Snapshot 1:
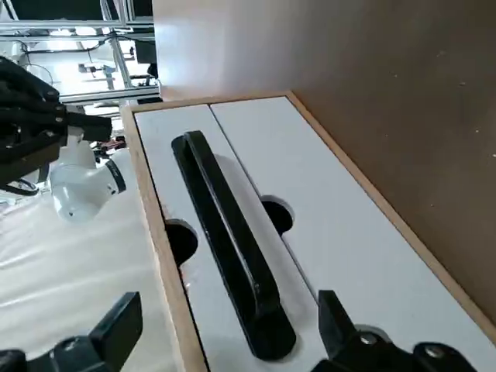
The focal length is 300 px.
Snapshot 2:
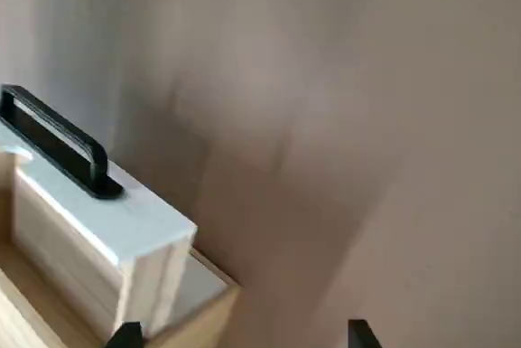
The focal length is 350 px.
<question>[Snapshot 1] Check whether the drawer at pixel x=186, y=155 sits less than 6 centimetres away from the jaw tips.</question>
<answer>No</answer>
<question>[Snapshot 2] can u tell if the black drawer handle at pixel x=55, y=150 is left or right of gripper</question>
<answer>Left</answer>
